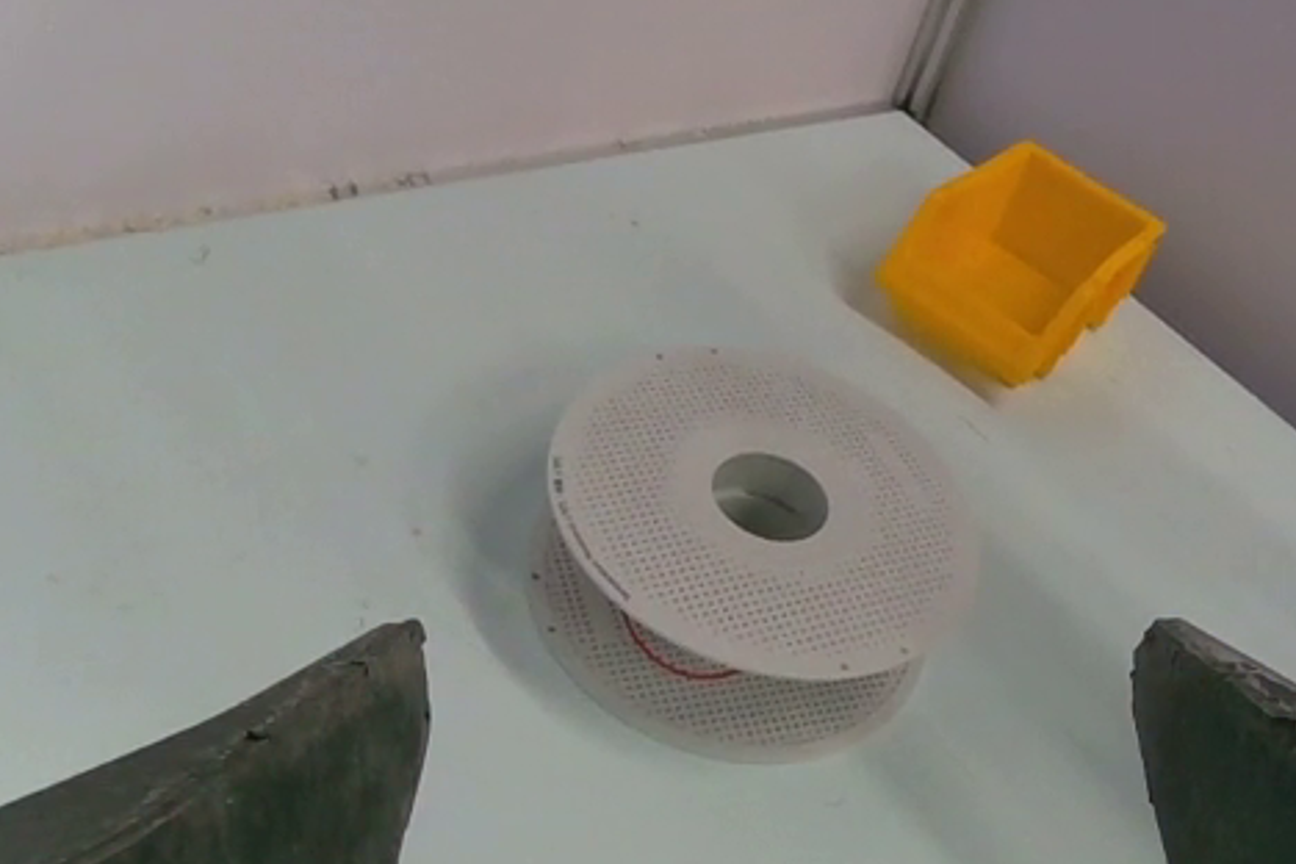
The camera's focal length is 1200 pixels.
### Can you confirm whether the spool is wider than 9 cm?
(a) No
(b) Yes
(b)

### Could you check if the spool is to the left or right of the yellow bin @ 1017,256 in this image?
(a) right
(b) left
(b)

### If the robot picked up the yellow bin @ 1017,256 and carried it to the spool, would that object end up farther from the camera or closer to it than where it started?
(a) farther
(b) closer
(b)

### Relative to where the yellow bin @ 1017,256 is in the frame, is the spool up or down?
(a) up
(b) down
(b)

